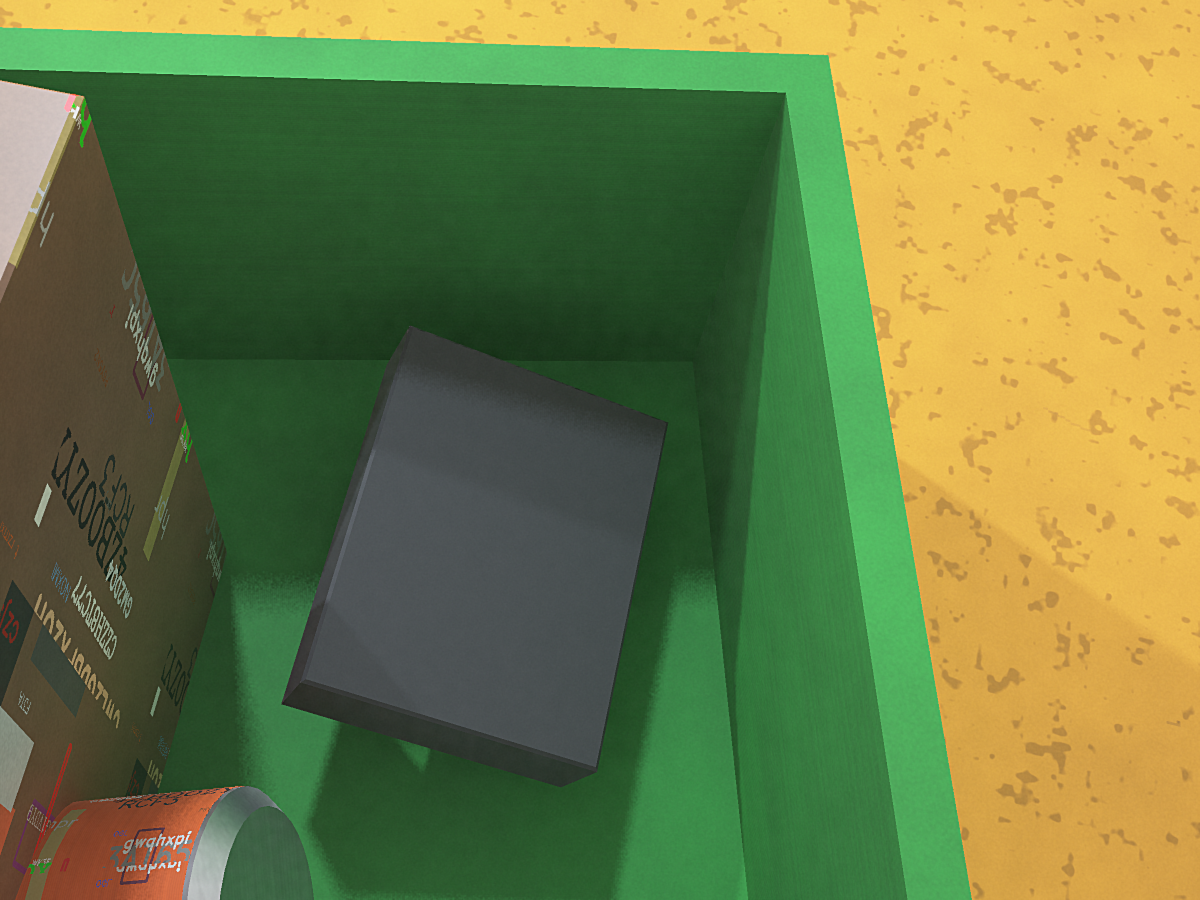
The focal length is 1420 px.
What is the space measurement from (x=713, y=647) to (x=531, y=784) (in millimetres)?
60

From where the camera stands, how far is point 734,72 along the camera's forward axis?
0.309 m

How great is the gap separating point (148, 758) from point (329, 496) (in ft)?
0.282

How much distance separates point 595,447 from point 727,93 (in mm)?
91

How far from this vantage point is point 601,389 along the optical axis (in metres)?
0.404

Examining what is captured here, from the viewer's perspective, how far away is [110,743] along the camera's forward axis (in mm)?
290

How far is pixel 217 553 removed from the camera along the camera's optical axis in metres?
0.357

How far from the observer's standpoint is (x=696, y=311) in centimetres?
38.7

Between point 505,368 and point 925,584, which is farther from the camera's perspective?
point 925,584

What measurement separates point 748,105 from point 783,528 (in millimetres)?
93

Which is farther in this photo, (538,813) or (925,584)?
(925,584)

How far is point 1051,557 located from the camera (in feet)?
1.313

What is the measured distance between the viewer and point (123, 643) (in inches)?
11.26

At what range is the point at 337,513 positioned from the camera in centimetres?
37.8

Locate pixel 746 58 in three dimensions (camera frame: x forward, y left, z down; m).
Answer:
(0.311, -0.032, -0.086)

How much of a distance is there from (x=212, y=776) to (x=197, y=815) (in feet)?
0.306

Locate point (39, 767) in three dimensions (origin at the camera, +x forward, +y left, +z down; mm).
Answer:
(247, 98, 55)

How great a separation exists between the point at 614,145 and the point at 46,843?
0.185 m

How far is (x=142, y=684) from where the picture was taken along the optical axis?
0.307 m

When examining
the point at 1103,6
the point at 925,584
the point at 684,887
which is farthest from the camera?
the point at 1103,6

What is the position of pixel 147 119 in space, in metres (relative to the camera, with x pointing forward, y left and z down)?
(0.303, 0.097, -0.071)

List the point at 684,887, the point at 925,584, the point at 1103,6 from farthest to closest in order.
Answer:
the point at 1103,6, the point at 925,584, the point at 684,887

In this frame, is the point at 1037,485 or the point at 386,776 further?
the point at 1037,485
